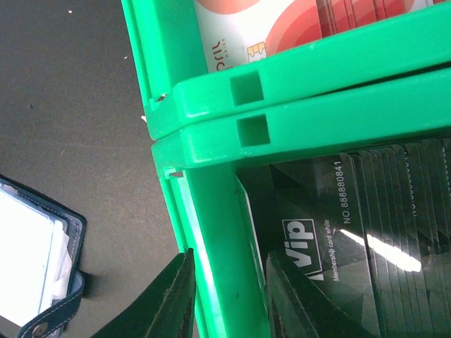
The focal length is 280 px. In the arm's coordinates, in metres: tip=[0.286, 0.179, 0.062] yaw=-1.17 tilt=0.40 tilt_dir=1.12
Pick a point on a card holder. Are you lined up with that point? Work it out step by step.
Card holder: pixel (49, 324)
Where the gripper would land: (252, 227)
Offset right in the picture ≈ -0.126 m
Offset up in the picture ≈ -0.072 m
Picture right, in the arm's axes = (cos(yaw), sin(yaw)) = (cos(-1.17), sin(-1.17)) = (0.390, -0.921)
Picture up, in the arm's axes = (-sin(yaw), cos(yaw)) = (0.921, 0.390)
Move = offset right * picture right + offset up * picture up = -0.126 * (0.390, -0.921) + (-0.072) * (0.921, 0.390) = (-0.115, 0.088) m
Goal = tip + move = (0.286, 0.179) + (-0.115, 0.088) = (0.171, 0.267) m
Length of the move = sqrt((-0.115)^2 + 0.088^2) = 0.145 m
Lined up (within 0.02 m)? 0.145 >= 0.02, so no
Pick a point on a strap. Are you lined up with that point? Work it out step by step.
Strap: pixel (63, 311)
Where the gripper would land: (252, 227)
Offset right in the picture ≈ -0.124 m
Offset up in the picture ≈ -0.070 m
Picture right, in the arm's axes = (cos(yaw), sin(yaw)) = (cos(-1.17), sin(-1.17)) = (0.390, -0.921)
Picture up, in the arm's axes = (-sin(yaw), cos(yaw)) = (0.921, 0.390)
Move = offset right * picture right + offset up * picture up = -0.124 * (0.390, -0.921) + (-0.070) * (0.921, 0.390) = (-0.113, 0.087) m
Goal = tip + move = (0.286, 0.179) + (-0.113, 0.087) = (0.173, 0.266) m
Length of the move = sqrt((-0.113)^2 + 0.087^2) = 0.143 m
Lined up (within 0.02 m)? 0.143 >= 0.02, so no
